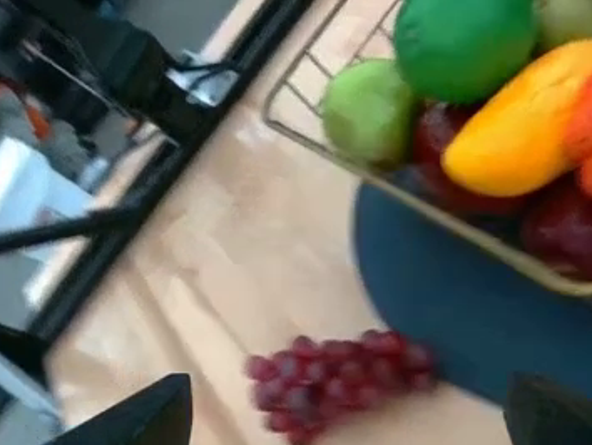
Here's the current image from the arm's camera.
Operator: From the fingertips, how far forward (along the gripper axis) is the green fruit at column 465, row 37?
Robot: 200mm.
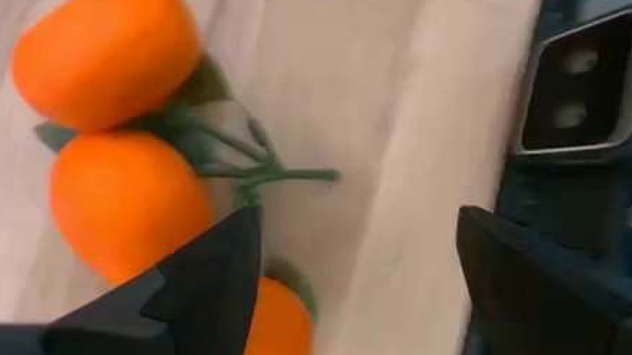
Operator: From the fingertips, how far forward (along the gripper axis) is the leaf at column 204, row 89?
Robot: 48mm.
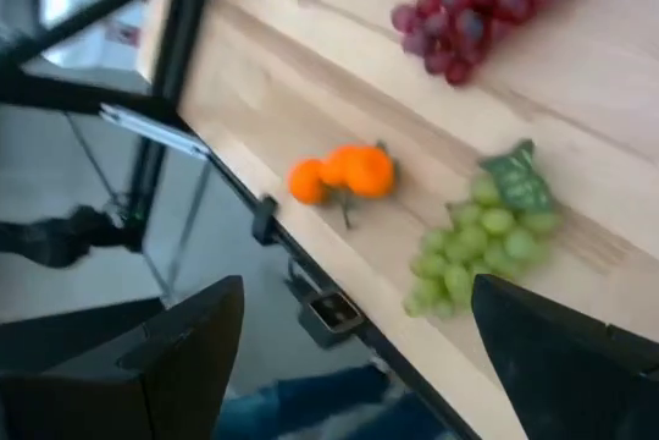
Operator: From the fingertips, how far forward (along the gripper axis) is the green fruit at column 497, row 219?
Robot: 136mm.
